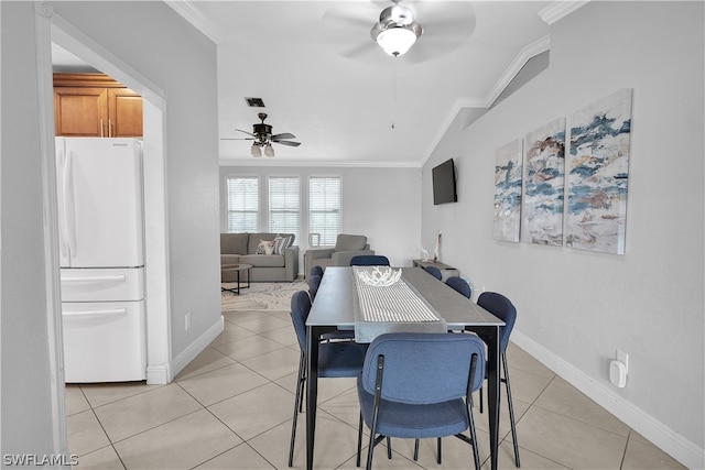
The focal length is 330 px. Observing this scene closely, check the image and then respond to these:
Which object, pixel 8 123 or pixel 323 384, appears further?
pixel 323 384

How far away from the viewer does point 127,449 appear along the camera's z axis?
1721 mm

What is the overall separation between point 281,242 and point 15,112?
17.6 feet

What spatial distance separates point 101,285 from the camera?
2.27 meters

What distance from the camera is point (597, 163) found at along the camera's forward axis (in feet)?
6.89

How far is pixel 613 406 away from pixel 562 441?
1.71 feet

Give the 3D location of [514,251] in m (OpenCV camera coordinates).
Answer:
(1.52, 0.15, 3.09)

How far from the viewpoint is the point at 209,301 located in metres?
3.13

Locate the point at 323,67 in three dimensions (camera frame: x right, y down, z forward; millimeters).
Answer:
(-313, -1794, 3545)

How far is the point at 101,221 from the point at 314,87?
273 cm

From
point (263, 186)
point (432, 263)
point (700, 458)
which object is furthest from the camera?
point (263, 186)

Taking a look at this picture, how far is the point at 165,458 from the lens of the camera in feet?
5.42

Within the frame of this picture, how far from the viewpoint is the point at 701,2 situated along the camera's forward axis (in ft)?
5.08

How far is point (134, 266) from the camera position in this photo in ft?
7.55

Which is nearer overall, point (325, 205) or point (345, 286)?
point (345, 286)

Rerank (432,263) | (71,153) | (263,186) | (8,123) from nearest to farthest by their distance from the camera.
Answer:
(8,123), (71,153), (432,263), (263,186)

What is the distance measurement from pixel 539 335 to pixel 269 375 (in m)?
2.22

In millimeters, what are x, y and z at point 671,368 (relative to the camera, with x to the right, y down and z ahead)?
(1621, 678, 1682)

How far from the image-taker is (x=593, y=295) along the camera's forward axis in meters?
2.20

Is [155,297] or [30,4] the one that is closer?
[30,4]

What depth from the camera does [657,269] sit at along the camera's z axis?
69.1 inches

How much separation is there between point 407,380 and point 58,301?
1.58 meters

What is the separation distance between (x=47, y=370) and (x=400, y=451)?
170 centimetres
